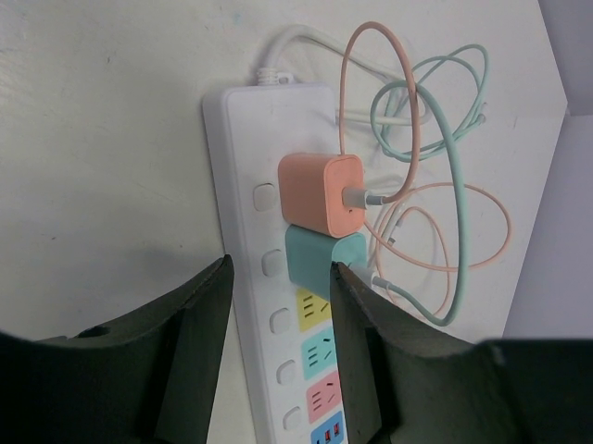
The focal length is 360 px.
Q: right of the claw: the teal plug? Answer yes or no.
A: Yes.
Q: How far does the TCP still need to travel forward to reach the level of the teal plug?
A: 38 millimetres.
